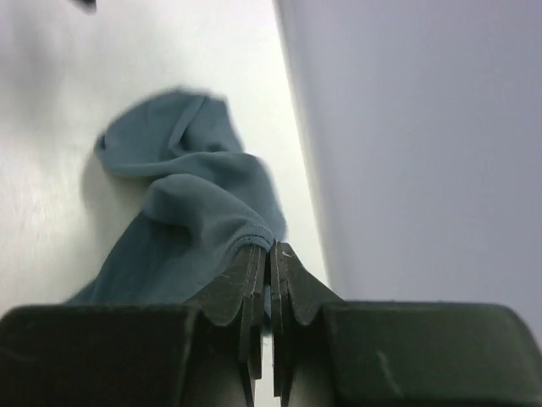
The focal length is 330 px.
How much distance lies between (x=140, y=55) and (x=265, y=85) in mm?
269

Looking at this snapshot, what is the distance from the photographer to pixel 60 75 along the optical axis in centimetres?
47.2

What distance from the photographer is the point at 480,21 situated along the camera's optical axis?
0.471 m

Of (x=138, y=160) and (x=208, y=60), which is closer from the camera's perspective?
(x=138, y=160)

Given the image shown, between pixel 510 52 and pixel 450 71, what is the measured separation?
0.077 m

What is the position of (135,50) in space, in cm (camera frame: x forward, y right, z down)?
(55.0, -22.2, -25.2)

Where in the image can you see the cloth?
[186,229]

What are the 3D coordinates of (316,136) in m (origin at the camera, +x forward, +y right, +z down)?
(0.739, 0.104, -0.147)

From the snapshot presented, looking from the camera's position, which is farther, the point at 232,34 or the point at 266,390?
the point at 232,34

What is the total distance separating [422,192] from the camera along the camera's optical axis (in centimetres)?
56.5

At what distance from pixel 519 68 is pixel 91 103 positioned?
23.77 inches

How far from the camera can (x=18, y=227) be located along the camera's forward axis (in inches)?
16.18

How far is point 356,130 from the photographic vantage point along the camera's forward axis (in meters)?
0.656

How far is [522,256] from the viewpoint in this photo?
1.518ft

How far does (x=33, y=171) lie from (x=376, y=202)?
1.822 ft

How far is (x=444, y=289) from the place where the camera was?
0.553 metres

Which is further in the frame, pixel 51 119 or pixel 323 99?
pixel 323 99

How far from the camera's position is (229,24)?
27.13 inches
